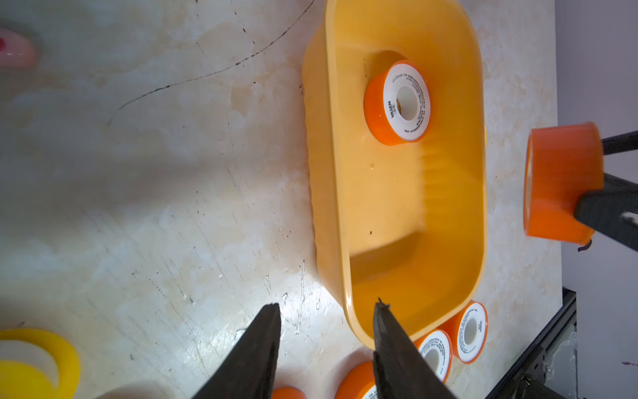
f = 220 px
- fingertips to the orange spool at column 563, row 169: right by 5.3 inches, up by 1.7 inches, forward by 2.1 inches
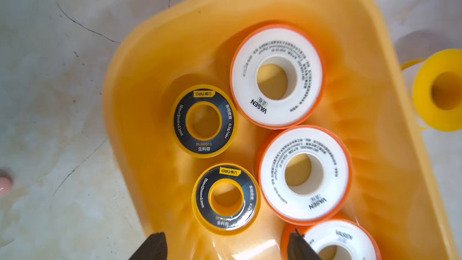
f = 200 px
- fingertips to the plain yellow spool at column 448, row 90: right by 6.8 inches, up by 1.9 inches, forward by 3.4 inches
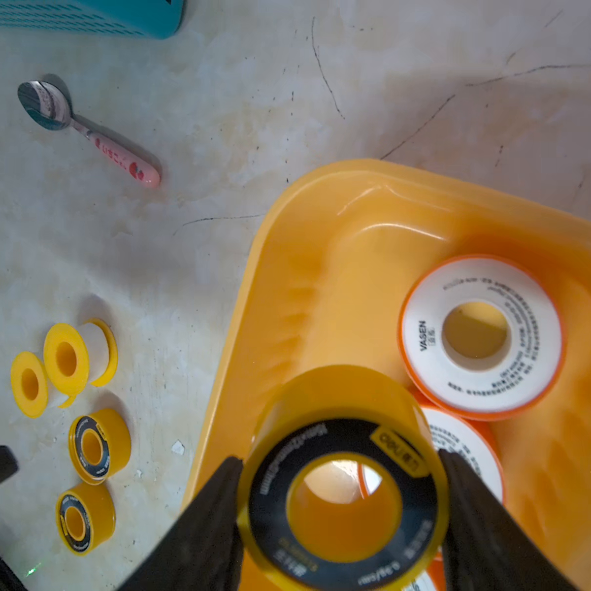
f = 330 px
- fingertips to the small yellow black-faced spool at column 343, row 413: left by 0.0 inches, up by 1.0 inches, back by 0.1 inches
